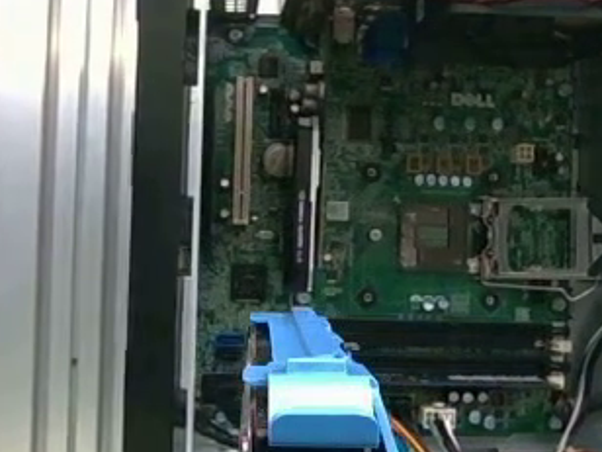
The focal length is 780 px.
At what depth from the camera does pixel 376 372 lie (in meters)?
0.46

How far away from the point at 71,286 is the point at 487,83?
282 millimetres

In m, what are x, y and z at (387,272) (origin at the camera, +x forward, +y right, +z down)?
(0.468, 0.052, 0.028)

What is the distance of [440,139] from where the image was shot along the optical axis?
47.3 cm

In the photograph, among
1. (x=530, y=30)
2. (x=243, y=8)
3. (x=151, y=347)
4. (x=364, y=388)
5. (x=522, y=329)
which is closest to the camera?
(x=364, y=388)

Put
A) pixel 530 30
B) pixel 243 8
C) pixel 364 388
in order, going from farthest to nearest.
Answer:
pixel 243 8 → pixel 530 30 → pixel 364 388

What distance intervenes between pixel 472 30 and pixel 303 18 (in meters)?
0.11

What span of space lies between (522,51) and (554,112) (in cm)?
9.3

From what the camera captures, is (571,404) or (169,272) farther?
(571,404)

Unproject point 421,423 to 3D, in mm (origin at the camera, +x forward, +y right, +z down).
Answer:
(450, 69, 113)

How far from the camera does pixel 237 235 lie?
0.46 metres

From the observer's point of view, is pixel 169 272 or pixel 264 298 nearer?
pixel 169 272

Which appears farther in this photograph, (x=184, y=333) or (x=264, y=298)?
(x=264, y=298)

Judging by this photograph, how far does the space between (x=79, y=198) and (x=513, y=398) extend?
0.29 meters

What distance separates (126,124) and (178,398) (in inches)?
8.78

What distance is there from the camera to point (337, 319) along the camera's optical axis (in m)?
0.46

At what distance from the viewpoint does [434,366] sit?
0.46 meters

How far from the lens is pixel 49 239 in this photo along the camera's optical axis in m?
0.47

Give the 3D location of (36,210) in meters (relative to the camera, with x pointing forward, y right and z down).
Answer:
(0.466, -0.162, -0.010)

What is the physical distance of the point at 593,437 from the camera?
484 millimetres

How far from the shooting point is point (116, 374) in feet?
1.55

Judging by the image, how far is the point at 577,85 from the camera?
19.12 inches

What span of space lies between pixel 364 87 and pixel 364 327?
143 millimetres
